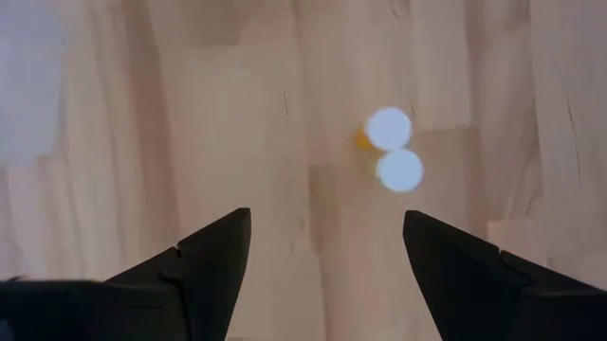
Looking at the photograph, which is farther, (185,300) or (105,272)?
(105,272)

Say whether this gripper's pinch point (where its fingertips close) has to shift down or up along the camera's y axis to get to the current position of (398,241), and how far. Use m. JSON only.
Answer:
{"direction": "down", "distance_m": 0.036}

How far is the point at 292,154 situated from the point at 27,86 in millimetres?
226

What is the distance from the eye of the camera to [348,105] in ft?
0.809

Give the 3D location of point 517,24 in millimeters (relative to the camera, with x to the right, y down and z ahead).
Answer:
(168, -119, 241)

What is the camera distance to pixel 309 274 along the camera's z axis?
0.253 meters

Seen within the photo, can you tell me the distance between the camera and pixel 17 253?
257 mm

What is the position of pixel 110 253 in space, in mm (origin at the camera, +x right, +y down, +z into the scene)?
(-164, 67, 255)

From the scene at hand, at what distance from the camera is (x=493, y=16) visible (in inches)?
9.49

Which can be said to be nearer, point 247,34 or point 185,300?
point 185,300

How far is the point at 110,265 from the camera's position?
0.256 meters

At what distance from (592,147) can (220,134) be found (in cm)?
29.9

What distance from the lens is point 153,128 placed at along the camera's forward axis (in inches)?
9.87

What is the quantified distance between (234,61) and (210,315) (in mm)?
218

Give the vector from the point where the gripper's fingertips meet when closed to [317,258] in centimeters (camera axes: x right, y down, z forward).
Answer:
(-0.1, 5.0, 14.3)

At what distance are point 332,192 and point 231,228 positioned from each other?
16.8 cm

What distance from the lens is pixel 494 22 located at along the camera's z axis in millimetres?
241

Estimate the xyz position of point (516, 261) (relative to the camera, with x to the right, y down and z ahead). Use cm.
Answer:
(4.7, 2.0, 6.8)

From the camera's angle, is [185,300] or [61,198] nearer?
[185,300]

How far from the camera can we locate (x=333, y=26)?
0.801 ft

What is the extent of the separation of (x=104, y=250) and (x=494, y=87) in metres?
0.347

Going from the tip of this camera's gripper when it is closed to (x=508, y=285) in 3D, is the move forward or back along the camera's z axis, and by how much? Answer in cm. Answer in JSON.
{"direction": "back", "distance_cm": 5.0}

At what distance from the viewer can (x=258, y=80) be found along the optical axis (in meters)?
0.247

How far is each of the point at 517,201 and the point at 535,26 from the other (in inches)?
5.51

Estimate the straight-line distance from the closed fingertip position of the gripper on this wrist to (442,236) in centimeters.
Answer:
3.8
